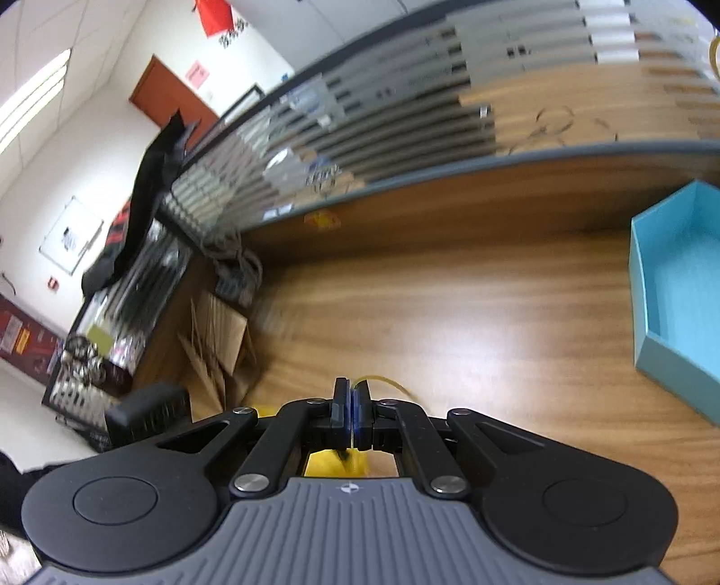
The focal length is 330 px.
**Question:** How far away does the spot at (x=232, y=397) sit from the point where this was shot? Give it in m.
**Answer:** 0.638 meters

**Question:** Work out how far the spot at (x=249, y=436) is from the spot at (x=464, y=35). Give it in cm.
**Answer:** 37.6 centimeters

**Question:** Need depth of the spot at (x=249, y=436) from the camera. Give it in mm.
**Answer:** 78 millimeters

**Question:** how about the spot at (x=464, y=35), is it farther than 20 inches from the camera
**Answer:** no

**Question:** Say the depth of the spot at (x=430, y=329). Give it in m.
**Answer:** 0.469 meters

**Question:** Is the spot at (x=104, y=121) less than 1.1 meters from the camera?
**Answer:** no

